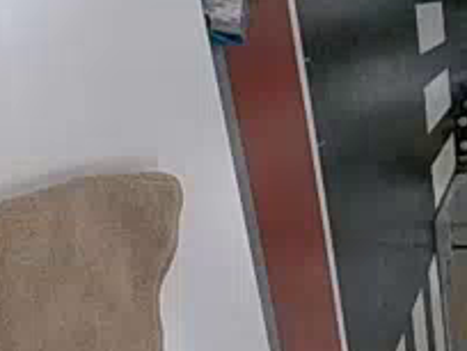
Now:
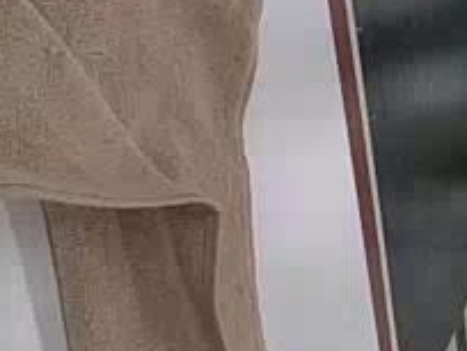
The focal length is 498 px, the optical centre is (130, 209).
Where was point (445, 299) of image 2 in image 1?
[394, 303]
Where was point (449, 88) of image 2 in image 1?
[395, 94]
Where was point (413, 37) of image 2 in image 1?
[360, 57]
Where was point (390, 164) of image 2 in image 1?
[339, 184]
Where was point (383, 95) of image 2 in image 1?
[331, 118]
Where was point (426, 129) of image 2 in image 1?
[374, 144]
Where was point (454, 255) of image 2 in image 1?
[402, 260]
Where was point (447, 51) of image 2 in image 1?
[393, 65]
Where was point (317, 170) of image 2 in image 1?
out of view
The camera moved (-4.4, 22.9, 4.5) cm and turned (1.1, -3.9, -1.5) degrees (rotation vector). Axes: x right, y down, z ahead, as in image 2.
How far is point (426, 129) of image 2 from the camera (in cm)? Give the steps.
Match in image 1: (374, 144)
Lens distortion: small
Corrected for the turn = (374, 144) rotated by (-1.1, 3.9, 1.5) degrees = (419, 159)
Parallax in y = 159 - 129 = 30 px
Pixels from centre = 159 - 209 = -50 px
Depth = (focal length * move down - pixels from centre * move ahead) / parallax = (498 * 22.9 - (-50) * 4.5) / 30 = (11404.2 - (-225)) / 30 = 11629.2 / 30 = 387.6 cm
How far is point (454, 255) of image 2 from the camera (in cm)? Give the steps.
Match in image 1: (402, 260)
Lens distortion: small
Corrected for the turn = (402, 260) rotated by (-1.1, 3.9, 1.5) degrees = (447, 280)
Parallax in y = 280 - 255 = 25 px
Pixels from centre = 280 - 209 = 71 px
Depth = (focal length * move down - pixels from centre * move ahead) / parallax = (498 * 22.9 - 71 * 4.5) / 25 = (11404.2 - 319.5) / 25 = 11084.7 / 25 = 443.4 cm
